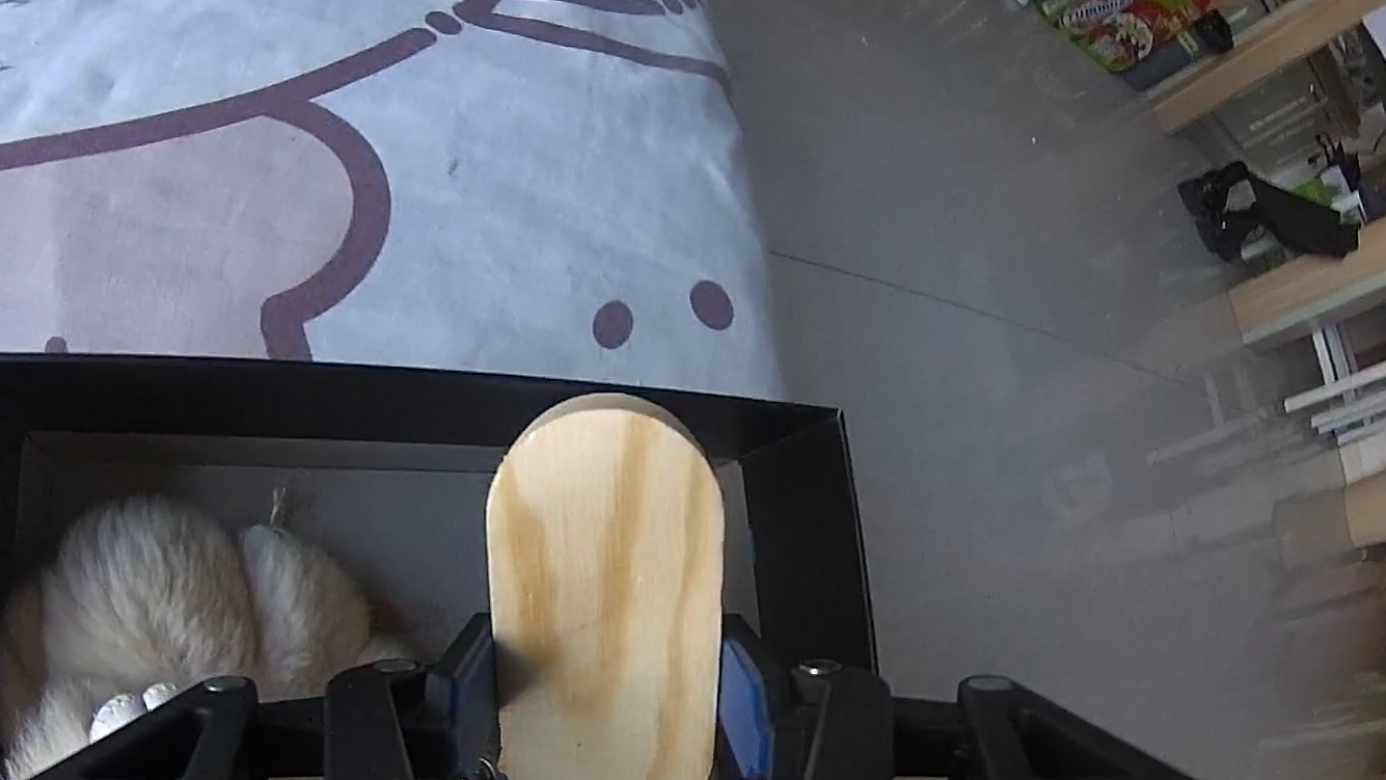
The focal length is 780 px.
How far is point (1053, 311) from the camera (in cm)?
75.1
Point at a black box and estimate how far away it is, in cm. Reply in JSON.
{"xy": [383, 457], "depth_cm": 18.7}
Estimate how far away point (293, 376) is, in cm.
13.6
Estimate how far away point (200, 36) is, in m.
0.210
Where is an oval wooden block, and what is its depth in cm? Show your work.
Location: (602, 513)
Opposite edges: (491, 614), (721, 614)
Size in pixels = 721 - 491 = 230 px
Physical size: about 4.0 cm
Depth = focal length * physical size / size in pixels = 780 * 4.0 / 230 = 13.6 cm
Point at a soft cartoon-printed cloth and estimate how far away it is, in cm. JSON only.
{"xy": [153, 54], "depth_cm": 20.0}
